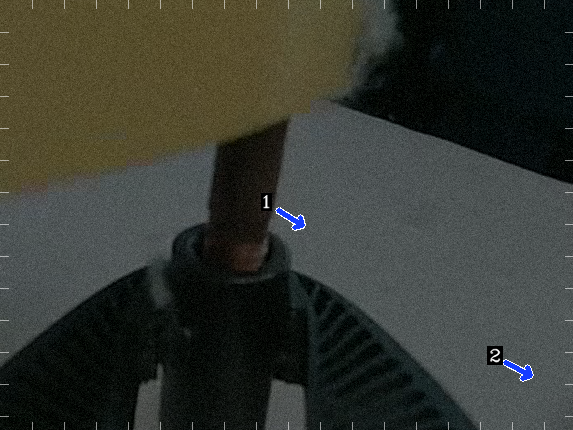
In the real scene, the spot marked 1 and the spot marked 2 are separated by 0.130 meters, point to point.
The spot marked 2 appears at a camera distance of 0.315 meters.
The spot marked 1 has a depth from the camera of 0.385 meters.
